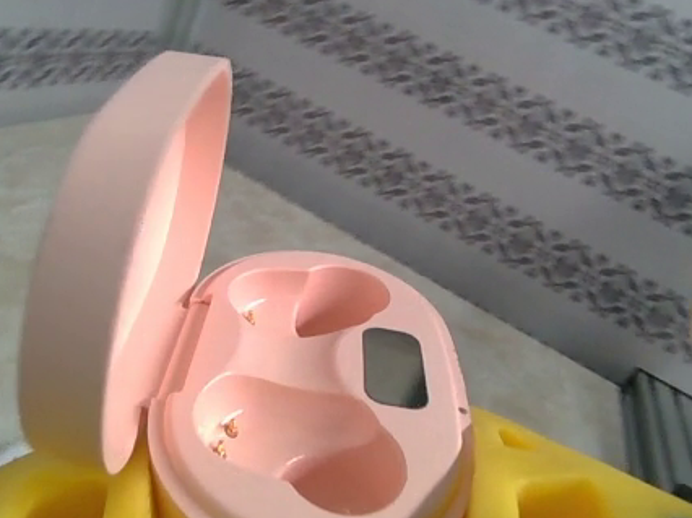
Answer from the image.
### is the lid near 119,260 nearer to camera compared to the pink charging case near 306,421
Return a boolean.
true

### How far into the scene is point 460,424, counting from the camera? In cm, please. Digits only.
8.1

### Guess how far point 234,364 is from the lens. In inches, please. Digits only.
3.3

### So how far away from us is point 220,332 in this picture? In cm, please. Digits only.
9.1

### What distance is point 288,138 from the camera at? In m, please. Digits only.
0.860

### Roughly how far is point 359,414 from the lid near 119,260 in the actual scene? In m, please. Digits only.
0.040

